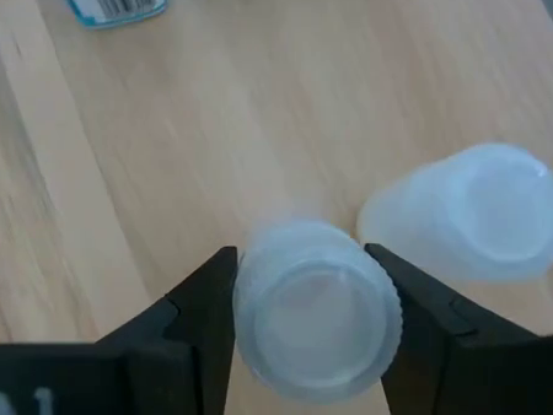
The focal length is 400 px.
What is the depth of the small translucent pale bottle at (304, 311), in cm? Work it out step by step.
True span ≈ 3.3 cm
Edge pixels: (234, 311), (401, 311)
Apparent span = 401 - 234 = 167 px
Distance = focal length * true span / apparent span = 400 * 3.3 / 167 = 7.9 cm
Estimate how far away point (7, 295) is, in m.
0.275
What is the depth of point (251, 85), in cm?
15.5
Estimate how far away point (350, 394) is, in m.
0.077
